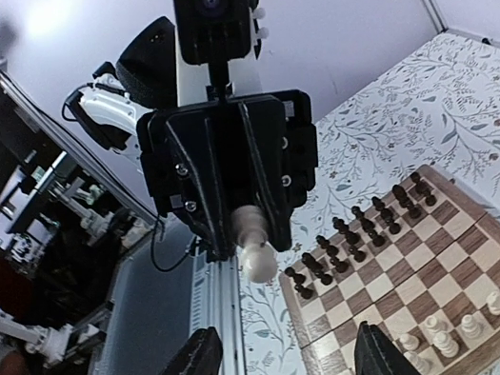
Getting the fingertips onto the pale pawn at (444, 342) requires moving 0.16 m right, 0.17 m down and 0.10 m forward.
Measured from the camera, the board at (450, 256) is 0.33 m away.
With the gripper as reference, the board at (450, 256) sits to the right.
